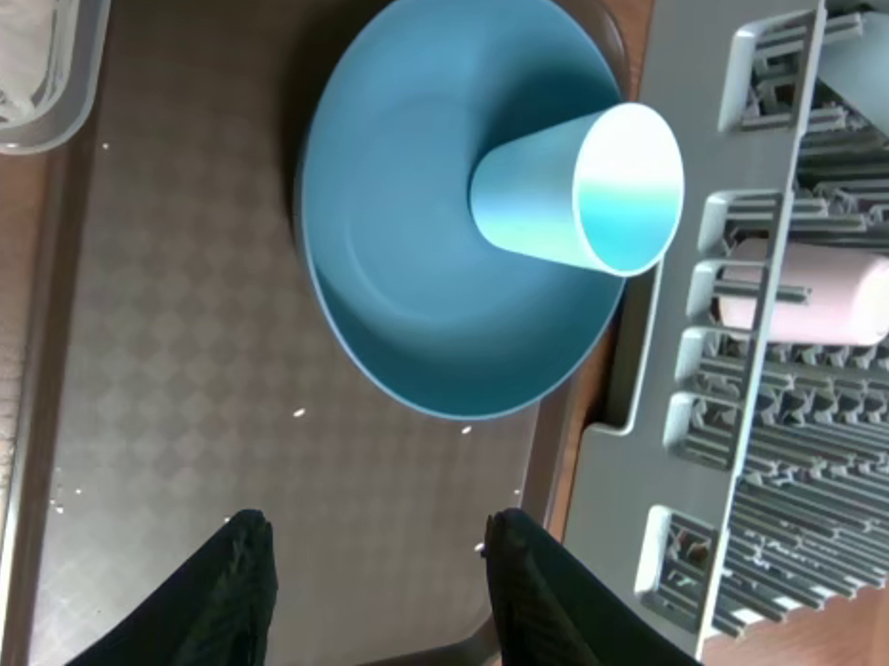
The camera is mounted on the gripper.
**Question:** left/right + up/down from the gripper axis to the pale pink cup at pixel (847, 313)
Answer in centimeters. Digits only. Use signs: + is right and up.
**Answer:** [28.6, -8.6]

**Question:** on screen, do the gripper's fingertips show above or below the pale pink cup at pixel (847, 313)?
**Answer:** below

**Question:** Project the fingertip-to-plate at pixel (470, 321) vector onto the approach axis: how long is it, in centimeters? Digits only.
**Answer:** 24.0

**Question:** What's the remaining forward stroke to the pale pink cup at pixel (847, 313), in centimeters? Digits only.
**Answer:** 26.5

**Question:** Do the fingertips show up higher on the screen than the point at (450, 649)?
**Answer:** yes

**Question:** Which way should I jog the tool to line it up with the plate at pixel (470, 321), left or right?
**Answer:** right

